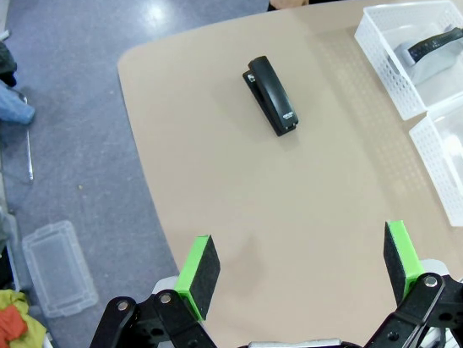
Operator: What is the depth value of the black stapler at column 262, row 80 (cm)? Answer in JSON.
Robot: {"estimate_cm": 43.7}
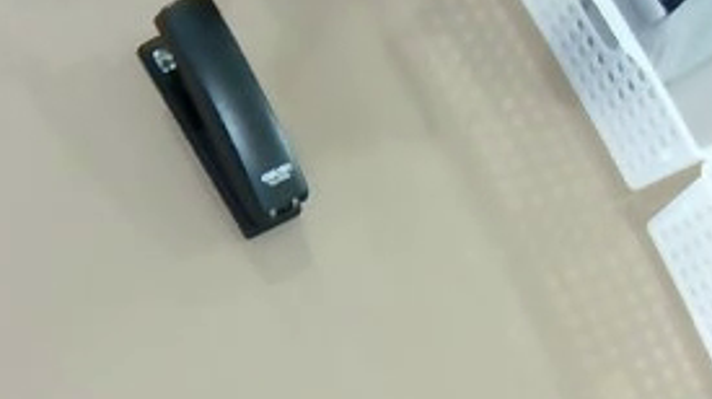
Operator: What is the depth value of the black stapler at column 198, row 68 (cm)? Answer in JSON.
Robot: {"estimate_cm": 43.7}
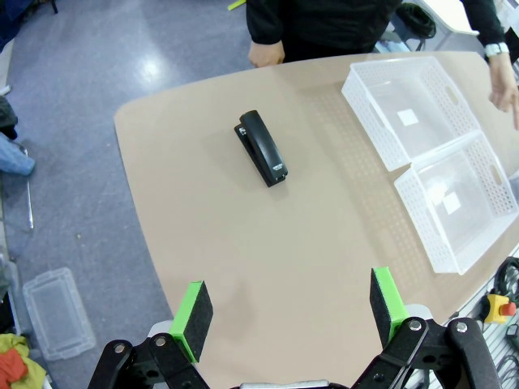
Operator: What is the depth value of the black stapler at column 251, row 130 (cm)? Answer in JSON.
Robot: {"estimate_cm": 43.6}
